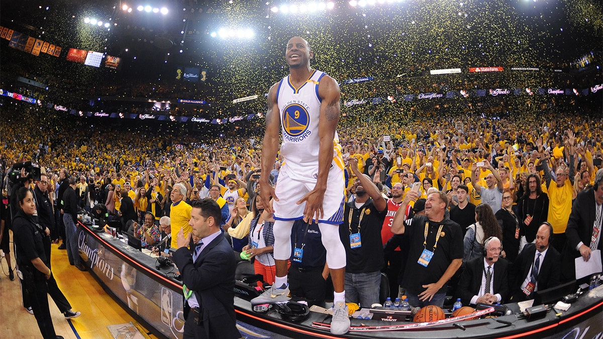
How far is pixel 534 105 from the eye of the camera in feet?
85.7

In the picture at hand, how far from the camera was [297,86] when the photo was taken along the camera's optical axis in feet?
10.2

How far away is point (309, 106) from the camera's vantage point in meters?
3.02

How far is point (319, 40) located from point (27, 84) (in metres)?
17.4

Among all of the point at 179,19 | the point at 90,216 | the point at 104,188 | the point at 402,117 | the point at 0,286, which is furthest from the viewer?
the point at 402,117

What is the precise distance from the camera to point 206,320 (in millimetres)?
2994

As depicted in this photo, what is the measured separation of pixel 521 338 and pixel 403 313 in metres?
0.81

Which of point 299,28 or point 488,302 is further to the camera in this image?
point 299,28

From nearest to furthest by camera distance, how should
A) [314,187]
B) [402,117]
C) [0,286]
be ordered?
[314,187] → [0,286] → [402,117]

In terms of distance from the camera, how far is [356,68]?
28.0 m

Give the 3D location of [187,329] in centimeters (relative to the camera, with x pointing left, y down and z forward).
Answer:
(78, 110, 315)

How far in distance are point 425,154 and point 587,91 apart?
2301 centimetres

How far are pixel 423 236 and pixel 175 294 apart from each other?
2.27m

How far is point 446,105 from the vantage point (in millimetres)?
27719

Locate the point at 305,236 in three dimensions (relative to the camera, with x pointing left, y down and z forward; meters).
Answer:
(-0.04, 0.59, 4.06)

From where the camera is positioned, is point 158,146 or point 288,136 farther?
point 158,146

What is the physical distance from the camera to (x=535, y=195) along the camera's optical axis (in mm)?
5656

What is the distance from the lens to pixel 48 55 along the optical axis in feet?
88.9

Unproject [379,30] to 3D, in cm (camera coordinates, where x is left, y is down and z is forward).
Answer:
(-436, -782, 2586)

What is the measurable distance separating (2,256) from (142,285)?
5378mm

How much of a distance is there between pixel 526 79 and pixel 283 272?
2844 centimetres

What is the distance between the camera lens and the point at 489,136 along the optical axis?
1270cm
